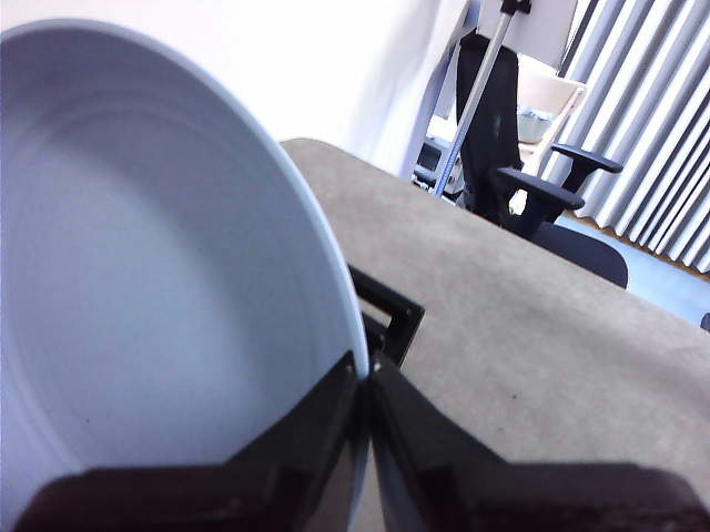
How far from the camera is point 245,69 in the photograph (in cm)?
73.1

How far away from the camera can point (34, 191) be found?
0.532 ft

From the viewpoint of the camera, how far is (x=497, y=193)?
4.836ft

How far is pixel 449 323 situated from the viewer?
23.02 inches

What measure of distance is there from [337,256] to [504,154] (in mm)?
1613

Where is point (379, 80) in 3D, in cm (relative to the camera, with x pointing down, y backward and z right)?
(-40.8, -110.2, 3.5)

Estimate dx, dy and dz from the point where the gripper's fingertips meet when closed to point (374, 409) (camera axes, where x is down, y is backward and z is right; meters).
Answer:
(0.004, 0.024, 0.002)

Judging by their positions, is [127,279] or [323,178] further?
[323,178]

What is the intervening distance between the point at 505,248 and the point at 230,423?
0.679 m

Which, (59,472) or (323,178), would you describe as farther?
(323,178)

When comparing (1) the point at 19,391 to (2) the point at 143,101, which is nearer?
(2) the point at 143,101

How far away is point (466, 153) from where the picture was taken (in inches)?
56.97

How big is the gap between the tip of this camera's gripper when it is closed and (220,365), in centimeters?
5.6

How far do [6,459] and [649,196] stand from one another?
3526 mm

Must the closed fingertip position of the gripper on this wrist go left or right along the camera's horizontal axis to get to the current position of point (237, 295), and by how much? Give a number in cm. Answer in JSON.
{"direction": "left", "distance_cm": 4.0}

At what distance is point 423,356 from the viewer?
52.3cm

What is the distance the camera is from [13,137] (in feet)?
0.513

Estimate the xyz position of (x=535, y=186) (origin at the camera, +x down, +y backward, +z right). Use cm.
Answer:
(-20.2, -127.4, 43.2)

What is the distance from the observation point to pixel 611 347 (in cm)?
63.5

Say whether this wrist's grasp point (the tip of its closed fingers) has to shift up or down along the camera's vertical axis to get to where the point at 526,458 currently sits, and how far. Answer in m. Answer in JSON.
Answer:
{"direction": "down", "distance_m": 0.143}

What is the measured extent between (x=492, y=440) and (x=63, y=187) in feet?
1.318

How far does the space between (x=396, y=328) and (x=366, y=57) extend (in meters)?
0.724

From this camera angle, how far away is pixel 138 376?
168 mm

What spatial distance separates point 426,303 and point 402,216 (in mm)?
212

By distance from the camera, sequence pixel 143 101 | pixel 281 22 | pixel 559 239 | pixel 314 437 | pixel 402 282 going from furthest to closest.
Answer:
1. pixel 559 239
2. pixel 281 22
3. pixel 402 282
4. pixel 143 101
5. pixel 314 437

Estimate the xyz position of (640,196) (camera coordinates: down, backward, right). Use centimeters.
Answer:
(-43.5, -313.6, 171.3)

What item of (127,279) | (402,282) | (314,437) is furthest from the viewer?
(402,282)
